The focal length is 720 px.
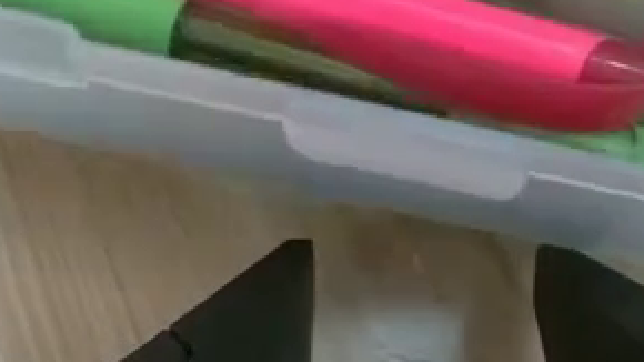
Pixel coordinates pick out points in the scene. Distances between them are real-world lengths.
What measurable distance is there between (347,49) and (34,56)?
4.0 centimetres

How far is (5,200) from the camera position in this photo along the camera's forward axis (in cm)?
11.9

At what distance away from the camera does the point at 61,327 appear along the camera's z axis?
0.11 meters

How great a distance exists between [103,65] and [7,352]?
4.9 cm

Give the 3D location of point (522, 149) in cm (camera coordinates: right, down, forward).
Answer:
(2.5, -0.4, 8.9)

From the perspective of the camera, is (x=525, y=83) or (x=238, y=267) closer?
(x=525, y=83)

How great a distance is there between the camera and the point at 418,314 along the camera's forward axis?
11.6 cm

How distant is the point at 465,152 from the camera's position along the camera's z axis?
8.8 cm

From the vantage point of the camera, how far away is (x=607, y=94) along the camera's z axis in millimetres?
90

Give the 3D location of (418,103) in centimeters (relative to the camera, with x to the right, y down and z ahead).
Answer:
(1.3, -1.1, 9.7)

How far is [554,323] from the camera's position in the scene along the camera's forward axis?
9.8 cm

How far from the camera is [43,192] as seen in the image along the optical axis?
0.390 feet

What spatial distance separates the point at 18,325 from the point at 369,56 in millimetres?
68

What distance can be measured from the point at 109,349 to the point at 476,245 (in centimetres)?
6.0

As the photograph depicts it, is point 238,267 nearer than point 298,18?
No

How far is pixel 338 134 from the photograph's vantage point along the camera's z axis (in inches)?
3.44

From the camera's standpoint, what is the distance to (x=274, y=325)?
8.0 centimetres

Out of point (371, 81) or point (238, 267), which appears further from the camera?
point (238, 267)

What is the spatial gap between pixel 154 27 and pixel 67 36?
0.01 metres

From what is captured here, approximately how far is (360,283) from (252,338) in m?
0.04

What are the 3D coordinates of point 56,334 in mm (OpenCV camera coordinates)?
(-40, 23, 114)
